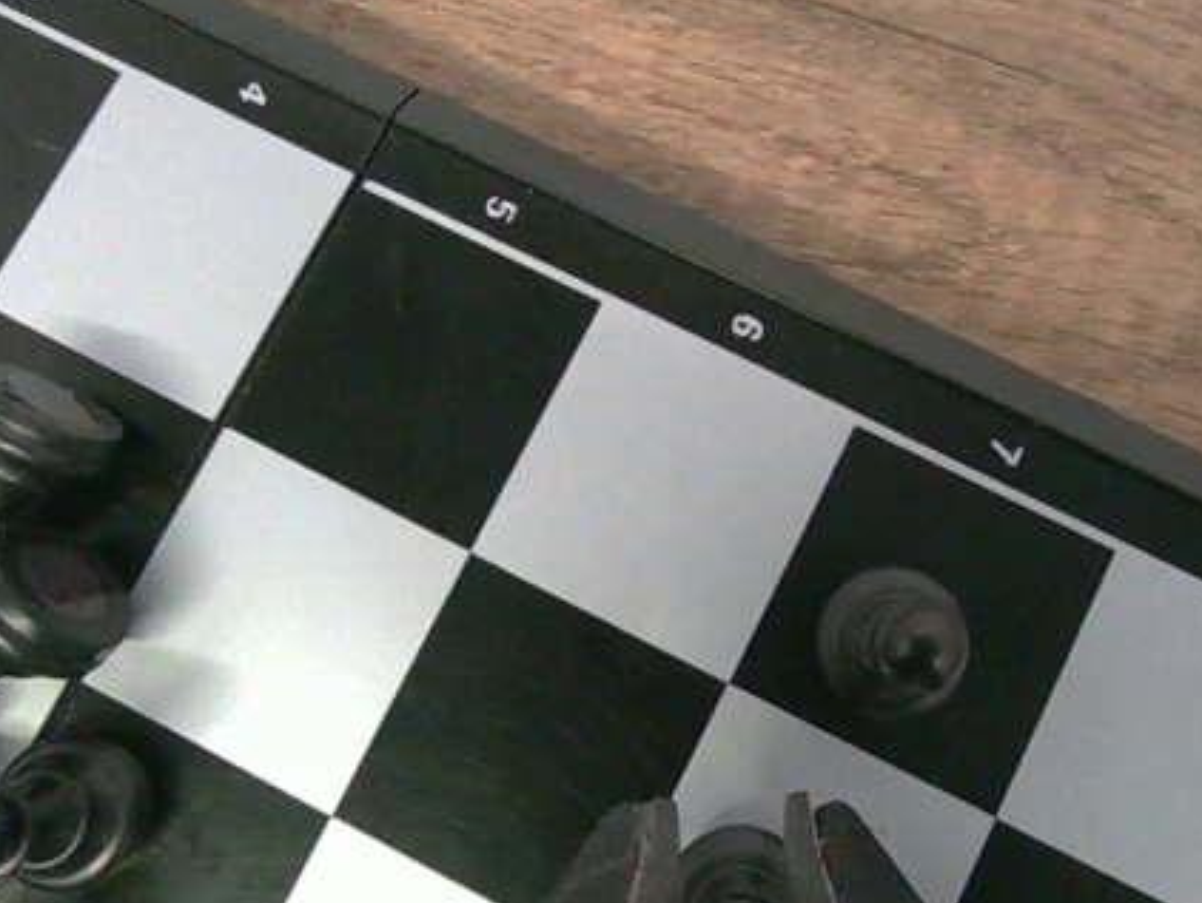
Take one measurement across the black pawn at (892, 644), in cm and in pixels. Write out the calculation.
Real size: about 1.5 cm
Edges: (892, 568), (892, 719)
Size in the image = 719 - 568 = 151 px
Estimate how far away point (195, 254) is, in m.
0.128
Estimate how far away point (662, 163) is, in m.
0.146
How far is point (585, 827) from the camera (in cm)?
11.7
